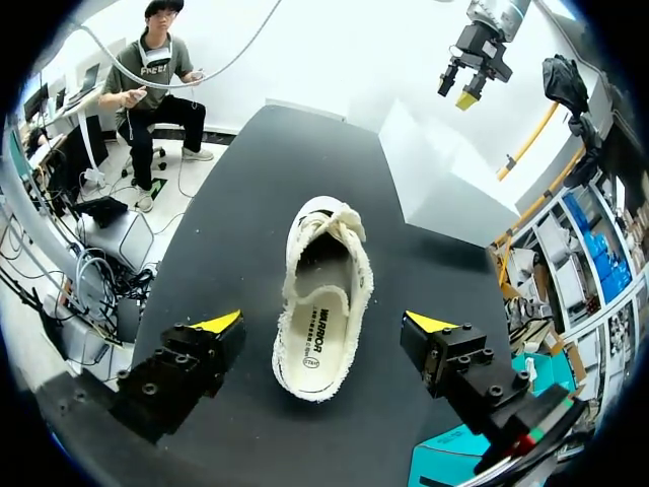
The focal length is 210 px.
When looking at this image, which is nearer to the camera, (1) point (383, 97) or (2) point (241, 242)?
(2) point (241, 242)

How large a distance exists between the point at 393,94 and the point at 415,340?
1.497 meters

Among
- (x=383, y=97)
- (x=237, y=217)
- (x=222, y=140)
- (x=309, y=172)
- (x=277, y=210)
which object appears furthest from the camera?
(x=222, y=140)

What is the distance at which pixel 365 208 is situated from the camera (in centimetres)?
38.5

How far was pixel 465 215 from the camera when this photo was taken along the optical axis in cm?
36.5

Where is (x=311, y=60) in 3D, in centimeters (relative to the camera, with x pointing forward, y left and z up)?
(98.0, 8.7, 113.5)

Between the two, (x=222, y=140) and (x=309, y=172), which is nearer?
(x=309, y=172)

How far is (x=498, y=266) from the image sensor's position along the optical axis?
5.215ft

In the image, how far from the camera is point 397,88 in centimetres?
107.1

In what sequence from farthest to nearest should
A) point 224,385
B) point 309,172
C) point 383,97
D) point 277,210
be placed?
point 383,97 > point 309,172 > point 277,210 > point 224,385

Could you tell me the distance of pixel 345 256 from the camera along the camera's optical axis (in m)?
0.232

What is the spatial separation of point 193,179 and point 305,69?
3.427 ft

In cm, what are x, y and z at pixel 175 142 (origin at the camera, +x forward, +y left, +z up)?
(136.3, 129.5, 85.4)

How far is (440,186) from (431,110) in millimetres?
1272

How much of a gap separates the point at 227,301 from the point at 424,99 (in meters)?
1.546

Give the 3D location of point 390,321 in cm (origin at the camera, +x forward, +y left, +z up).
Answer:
(27.5, -9.1, -11.2)

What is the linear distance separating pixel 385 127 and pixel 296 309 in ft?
1.892

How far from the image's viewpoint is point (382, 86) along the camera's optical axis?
3.537 feet

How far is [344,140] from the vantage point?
0.519 metres

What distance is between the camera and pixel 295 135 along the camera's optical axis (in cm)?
46.9

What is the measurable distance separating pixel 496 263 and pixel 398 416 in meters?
2.158

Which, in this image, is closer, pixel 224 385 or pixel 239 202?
pixel 224 385

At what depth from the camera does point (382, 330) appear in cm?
26.4
